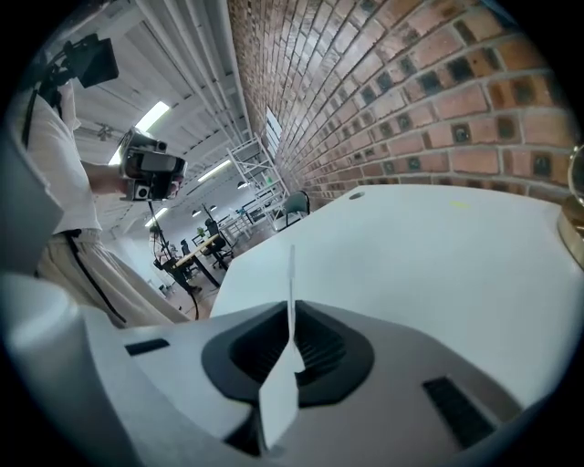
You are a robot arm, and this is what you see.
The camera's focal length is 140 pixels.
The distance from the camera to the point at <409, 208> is 0.23 meters.
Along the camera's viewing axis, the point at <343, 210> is 0.40 meters out.
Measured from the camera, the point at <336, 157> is 0.64 meters away.
